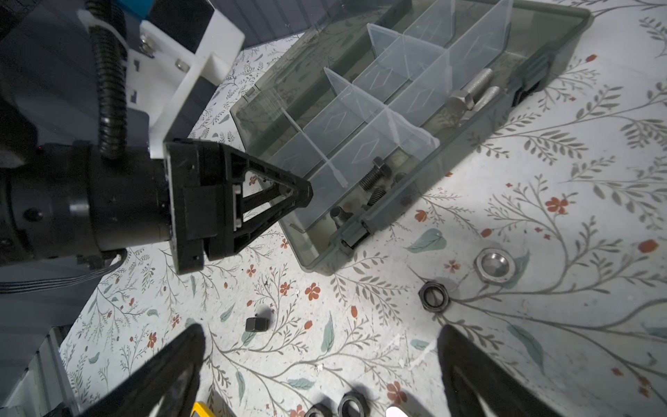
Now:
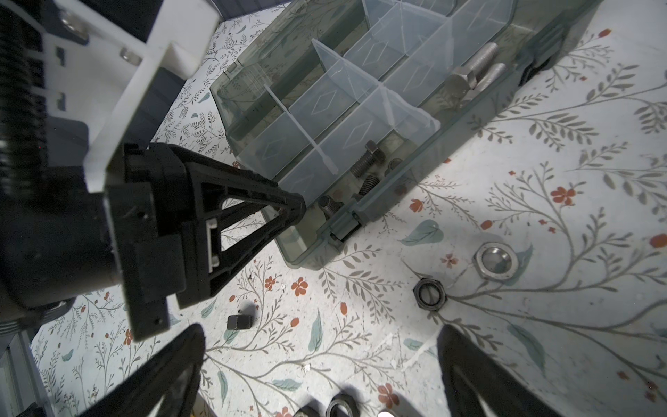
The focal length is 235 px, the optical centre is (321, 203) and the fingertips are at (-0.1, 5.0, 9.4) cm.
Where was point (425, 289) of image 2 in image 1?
[430, 293]
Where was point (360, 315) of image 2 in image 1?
[369, 317]
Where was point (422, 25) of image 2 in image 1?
[423, 54]
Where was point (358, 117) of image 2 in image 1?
[366, 135]
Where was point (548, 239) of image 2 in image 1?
[544, 245]
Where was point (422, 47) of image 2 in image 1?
[424, 74]
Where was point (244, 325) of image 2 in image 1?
[261, 327]
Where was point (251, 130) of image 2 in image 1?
[268, 148]
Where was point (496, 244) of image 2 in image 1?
[495, 250]
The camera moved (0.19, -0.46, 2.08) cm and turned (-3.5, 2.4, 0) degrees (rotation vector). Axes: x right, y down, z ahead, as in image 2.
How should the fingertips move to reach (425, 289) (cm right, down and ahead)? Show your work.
In image 1: (430, 293)
Lens distortion: small
Corrected for the turn = (430, 293) rotated by (3.5, -2.4, 0) degrees = (416, 275)
Disparity in y = 275 − 289 = -14 px
Pixels from centre = 275 − 203 = 72 px
Depth = (focal length × move down − pixels from centre × move ahead) / disparity = (235 × (-0.46) − 72 × 2.08) / (-14) = (-108.1 − 149.76) / (-14) = -257.86 / (-14) = 18.4 cm
Right of the camera ≈ 8.2 cm
Down from the camera ≈ 6.4 cm
Offset = (right, down, depth) − fingertips = (8.2, 6.4, 18.4) − (-0.1, 5.0, 9.4) = (8.3, 1.4, 9.0) cm
Is that point where the fingertips would close? no
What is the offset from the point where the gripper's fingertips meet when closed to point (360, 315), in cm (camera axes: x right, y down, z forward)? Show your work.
In image 1: (369, 317)
Lens distortion: small
Corrected for the turn = (369, 317) rotated by (3.5, -2.4, 0) degrees = (358, 299)
Disparity in y = 299 − 315 = -16 px
Pixels from centre = 299 − 203 = 96 px
Depth = (focal length × move down − pixels from centre × move ahead) / disparity = (235 × (-0.46) − 96 × 2.08) / (-16) = (-108.1 − 199.68) / (-16) = -307.78 / (-16) = 19.2 cm
Right of the camera ≈ 3.2 cm
Down from the camera ≈ 8.6 cm
Offset = (right, down, depth) − fingertips = (3.2, 8.6, 19.2) − (-0.1, 5.0, 9.4) = (3.3, 3.6, 9.8) cm
Is that point where the fingertips would close? no
